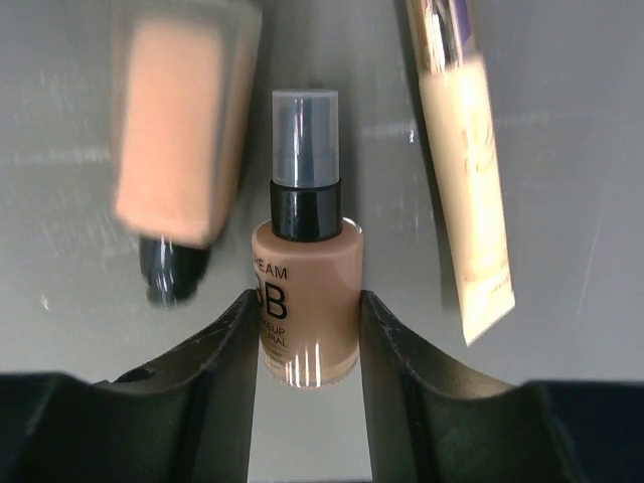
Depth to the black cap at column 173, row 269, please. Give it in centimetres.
Seen from the camera, the black cap at column 173, row 269 lies at a depth of 13.2 centimetres.
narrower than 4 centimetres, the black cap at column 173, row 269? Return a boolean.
true
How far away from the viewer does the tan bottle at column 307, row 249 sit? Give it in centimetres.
The tan bottle at column 307, row 249 sits 11.8 centimetres from the camera.
